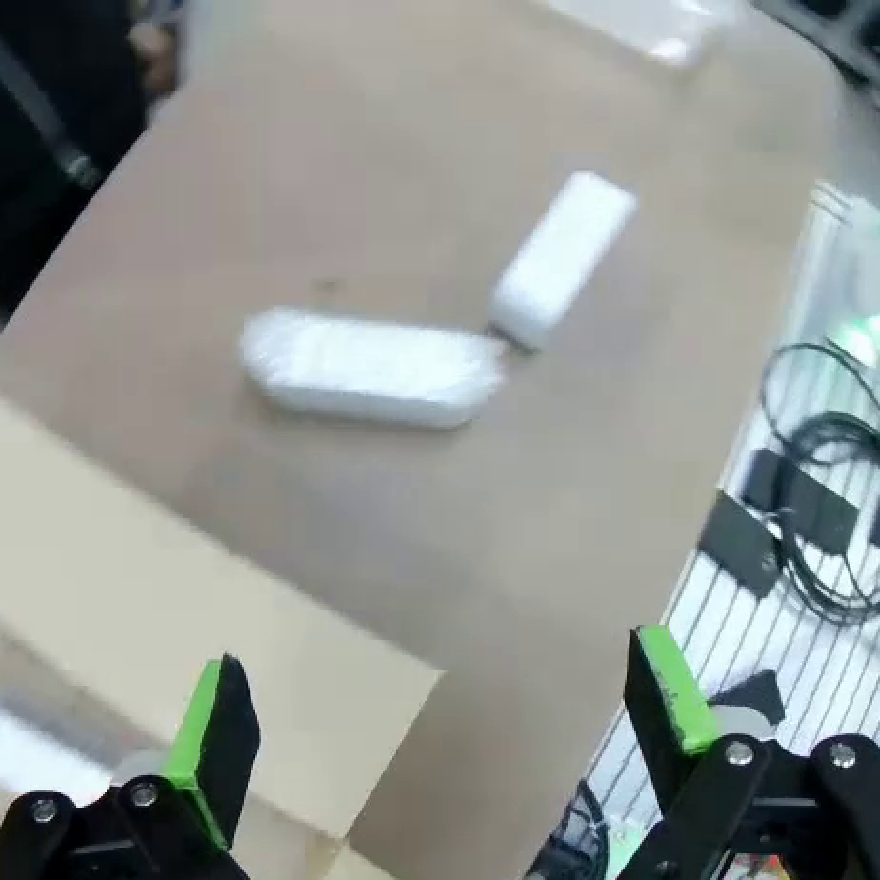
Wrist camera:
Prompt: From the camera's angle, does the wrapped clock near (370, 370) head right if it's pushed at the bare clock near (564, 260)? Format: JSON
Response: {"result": "yes"}

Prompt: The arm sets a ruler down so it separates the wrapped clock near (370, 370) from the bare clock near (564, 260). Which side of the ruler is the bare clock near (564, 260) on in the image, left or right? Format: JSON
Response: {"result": "right"}

